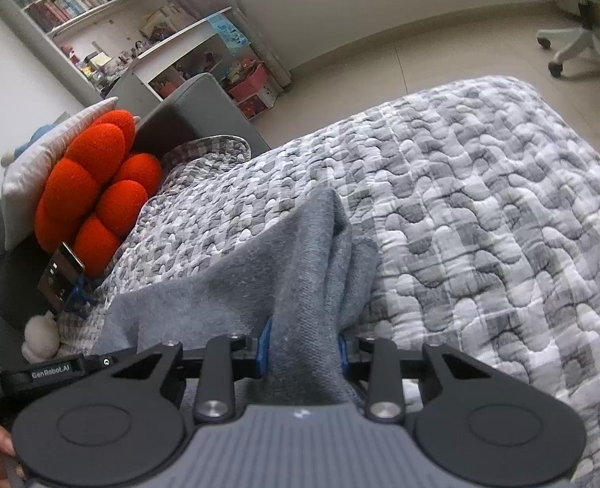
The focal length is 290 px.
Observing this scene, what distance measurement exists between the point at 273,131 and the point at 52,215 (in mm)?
1311

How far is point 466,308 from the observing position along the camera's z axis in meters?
0.137

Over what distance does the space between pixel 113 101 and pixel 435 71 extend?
51.44 inches

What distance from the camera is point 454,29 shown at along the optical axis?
1.274 metres

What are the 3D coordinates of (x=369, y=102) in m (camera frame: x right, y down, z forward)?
(0.320, -0.651, 1.217)

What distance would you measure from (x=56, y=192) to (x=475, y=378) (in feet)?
2.220

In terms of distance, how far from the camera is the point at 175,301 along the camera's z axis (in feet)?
0.689

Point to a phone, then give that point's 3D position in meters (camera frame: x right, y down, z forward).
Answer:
(60, 279), at (-0.496, 0.068, 0.455)

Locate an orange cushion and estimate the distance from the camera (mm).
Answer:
(96, 188), 515 mm

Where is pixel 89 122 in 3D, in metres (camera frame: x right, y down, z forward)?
(-0.527, -0.310, 0.552)

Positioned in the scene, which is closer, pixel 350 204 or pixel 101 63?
pixel 350 204

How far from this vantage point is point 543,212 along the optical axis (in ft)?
0.444

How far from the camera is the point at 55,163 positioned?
483 mm

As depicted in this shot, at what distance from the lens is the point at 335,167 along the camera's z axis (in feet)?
0.897

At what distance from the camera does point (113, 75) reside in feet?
3.545

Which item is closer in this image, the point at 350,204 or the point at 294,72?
the point at 350,204

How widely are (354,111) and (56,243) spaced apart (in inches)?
49.27

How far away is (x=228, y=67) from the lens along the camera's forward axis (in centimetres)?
169.5

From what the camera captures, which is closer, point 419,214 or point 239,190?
point 419,214
